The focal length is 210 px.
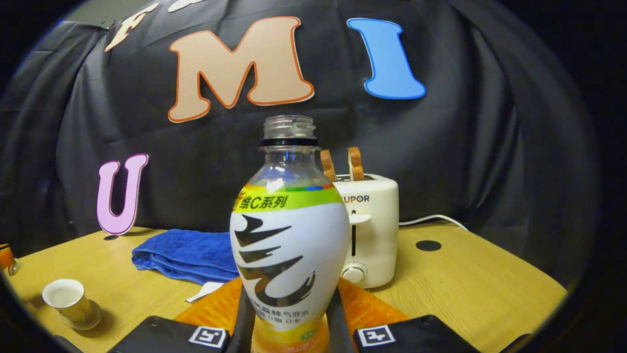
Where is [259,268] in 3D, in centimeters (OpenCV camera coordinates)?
(-2.3, 4.5, 7.9)

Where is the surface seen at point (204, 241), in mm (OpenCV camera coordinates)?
(-222, 150, 366)

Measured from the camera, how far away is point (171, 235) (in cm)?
36.6

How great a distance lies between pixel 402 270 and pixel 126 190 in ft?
2.58

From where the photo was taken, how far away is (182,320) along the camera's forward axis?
62mm

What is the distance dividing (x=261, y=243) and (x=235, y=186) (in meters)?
0.47

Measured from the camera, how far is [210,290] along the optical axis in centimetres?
22.8

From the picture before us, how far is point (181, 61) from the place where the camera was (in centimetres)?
43.5

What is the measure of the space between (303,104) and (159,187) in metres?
0.50

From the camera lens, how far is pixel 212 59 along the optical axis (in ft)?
1.45

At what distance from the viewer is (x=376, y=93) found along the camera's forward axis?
0.46 meters

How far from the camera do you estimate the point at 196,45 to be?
43.0 centimetres

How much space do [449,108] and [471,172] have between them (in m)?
0.19

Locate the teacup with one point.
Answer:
[67, 302]

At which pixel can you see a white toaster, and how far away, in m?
(371, 228), 0.244 m

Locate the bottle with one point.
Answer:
(290, 254)

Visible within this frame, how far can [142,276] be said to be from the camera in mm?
240

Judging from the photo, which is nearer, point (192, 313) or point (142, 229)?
point (192, 313)

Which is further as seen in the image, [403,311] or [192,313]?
[403,311]

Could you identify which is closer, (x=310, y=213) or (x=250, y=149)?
(x=310, y=213)
